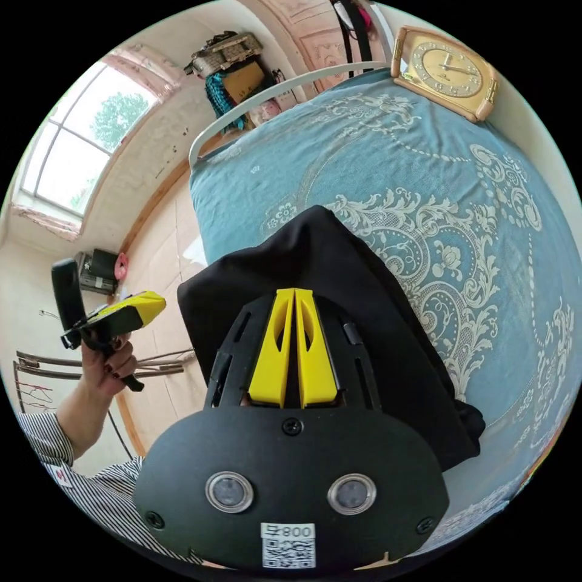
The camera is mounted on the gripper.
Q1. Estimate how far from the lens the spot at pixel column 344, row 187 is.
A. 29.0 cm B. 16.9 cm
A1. A

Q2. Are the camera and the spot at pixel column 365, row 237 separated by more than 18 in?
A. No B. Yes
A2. A

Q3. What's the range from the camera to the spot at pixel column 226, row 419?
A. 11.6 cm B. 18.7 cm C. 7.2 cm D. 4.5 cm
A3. D

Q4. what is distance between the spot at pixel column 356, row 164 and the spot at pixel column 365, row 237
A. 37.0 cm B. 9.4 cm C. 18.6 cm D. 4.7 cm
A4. C

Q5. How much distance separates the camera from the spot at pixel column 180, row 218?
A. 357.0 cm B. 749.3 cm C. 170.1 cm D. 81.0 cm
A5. C

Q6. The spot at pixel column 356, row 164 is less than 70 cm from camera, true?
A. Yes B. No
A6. A

